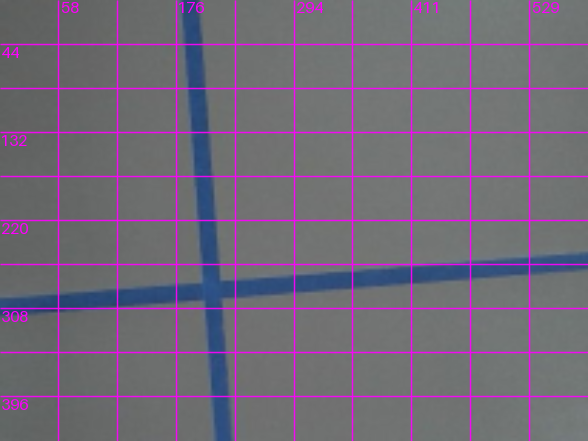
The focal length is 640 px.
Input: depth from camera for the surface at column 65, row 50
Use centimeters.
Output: 36.1
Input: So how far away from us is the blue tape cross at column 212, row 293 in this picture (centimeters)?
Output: 36.7
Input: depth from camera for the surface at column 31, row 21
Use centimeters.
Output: 35.9
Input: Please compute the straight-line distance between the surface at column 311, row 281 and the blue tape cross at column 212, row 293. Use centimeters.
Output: 5.8
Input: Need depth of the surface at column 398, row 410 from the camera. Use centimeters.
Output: 37.5
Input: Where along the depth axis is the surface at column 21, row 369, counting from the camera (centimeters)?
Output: 35.9
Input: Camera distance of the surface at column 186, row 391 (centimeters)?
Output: 36.6
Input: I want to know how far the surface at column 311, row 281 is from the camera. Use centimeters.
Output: 37.1
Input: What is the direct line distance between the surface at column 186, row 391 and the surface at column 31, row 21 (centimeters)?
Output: 22.8
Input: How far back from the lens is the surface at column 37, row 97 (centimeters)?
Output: 36.0
